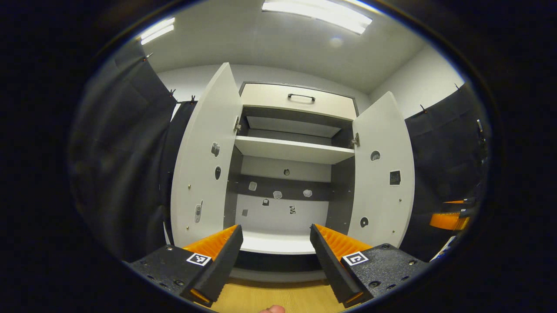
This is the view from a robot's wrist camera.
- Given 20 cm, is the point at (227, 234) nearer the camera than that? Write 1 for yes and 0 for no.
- 1
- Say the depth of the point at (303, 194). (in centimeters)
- 63.9 cm
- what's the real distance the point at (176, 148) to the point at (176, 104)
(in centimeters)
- 42.0 cm
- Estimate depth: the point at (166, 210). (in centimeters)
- 65.7 cm
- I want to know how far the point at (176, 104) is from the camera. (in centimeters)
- 79.2 cm
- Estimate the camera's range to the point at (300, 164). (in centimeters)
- 65.7 cm
